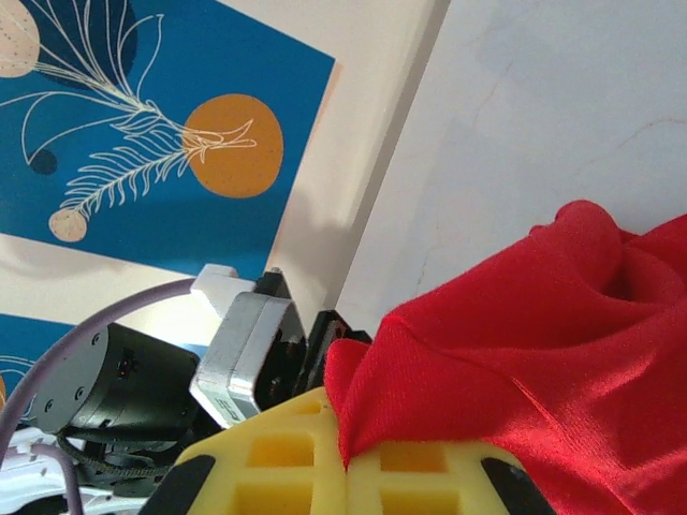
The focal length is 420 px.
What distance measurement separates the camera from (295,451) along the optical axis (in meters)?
0.072

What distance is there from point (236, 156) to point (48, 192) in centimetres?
27.1

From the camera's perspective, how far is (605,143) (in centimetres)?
36.0

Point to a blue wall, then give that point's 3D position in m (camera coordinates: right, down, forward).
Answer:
(161, 118), at (-0.265, -0.205, 0.619)

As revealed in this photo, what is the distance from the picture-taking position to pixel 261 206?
71.0cm

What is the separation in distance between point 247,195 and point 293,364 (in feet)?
1.796

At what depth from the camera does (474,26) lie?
57.9 cm

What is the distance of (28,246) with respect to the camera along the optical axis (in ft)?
1.987

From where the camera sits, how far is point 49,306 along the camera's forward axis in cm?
63.8

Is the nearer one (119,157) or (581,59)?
(581,59)

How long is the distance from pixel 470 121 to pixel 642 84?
211mm

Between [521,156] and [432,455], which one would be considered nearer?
[432,455]

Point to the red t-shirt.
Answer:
(537, 365)

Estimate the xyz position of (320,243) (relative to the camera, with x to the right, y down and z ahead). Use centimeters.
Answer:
(-3.8, -2.7, 77.0)

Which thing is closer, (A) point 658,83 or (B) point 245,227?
(A) point 658,83

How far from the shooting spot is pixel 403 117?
0.714 m

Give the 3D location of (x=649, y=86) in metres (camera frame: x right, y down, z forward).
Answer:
(0.250, -0.139, 0.338)

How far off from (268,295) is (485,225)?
14.01 inches

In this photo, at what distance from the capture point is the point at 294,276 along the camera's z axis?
769 millimetres
